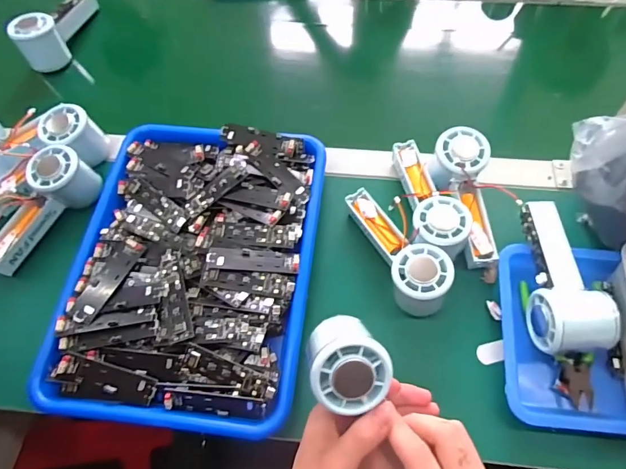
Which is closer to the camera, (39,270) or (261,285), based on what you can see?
(261,285)

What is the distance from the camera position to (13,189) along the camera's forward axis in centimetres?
51.9

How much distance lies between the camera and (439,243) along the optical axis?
0.419 metres

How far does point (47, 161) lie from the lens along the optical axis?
1.622 ft

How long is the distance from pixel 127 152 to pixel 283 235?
0.743ft

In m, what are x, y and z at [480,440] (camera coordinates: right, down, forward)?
(0.160, 0.196, 0.403)

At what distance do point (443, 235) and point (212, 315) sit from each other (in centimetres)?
24.3

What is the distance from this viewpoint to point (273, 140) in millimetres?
510

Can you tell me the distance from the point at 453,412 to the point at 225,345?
0.763 feet

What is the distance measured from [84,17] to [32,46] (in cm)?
10.4

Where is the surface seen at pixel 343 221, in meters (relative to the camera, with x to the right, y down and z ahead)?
(0.036, -0.015, 0.502)

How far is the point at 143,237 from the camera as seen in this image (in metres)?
0.474

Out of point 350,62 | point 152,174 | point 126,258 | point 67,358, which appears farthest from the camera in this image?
point 350,62

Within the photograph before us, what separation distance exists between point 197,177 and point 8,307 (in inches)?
10.24

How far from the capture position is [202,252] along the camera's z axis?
448 millimetres

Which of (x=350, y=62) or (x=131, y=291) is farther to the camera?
(x=350, y=62)

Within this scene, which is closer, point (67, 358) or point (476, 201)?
point (67, 358)

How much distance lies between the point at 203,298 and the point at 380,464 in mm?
227

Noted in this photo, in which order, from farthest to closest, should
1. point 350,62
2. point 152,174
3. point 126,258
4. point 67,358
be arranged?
point 350,62
point 152,174
point 126,258
point 67,358

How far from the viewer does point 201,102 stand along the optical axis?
0.902 metres

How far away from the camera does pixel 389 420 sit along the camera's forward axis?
29.9cm

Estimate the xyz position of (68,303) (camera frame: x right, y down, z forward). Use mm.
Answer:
(-244, 69, 439)

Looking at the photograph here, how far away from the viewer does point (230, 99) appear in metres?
0.949
